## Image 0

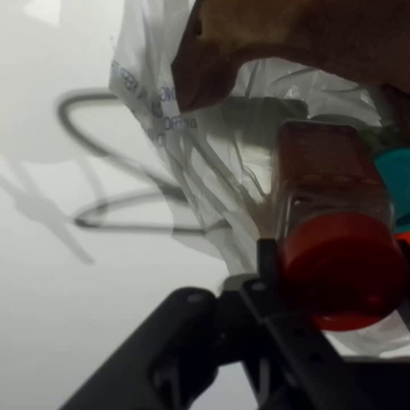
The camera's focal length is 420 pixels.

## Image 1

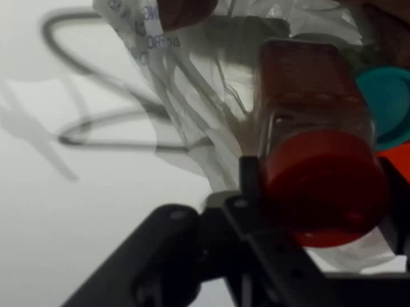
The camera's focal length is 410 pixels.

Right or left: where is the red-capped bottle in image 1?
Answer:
right
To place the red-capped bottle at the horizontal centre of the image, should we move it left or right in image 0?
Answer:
left
